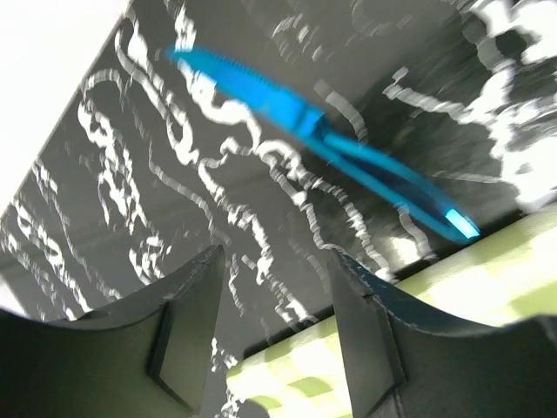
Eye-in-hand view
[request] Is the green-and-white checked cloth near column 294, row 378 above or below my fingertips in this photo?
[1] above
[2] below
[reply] 2
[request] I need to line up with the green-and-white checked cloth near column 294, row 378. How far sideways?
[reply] 1.2 centimetres right
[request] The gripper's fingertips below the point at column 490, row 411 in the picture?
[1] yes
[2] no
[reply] 2
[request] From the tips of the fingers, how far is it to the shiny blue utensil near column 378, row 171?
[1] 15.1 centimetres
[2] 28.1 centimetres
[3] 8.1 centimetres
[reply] 3
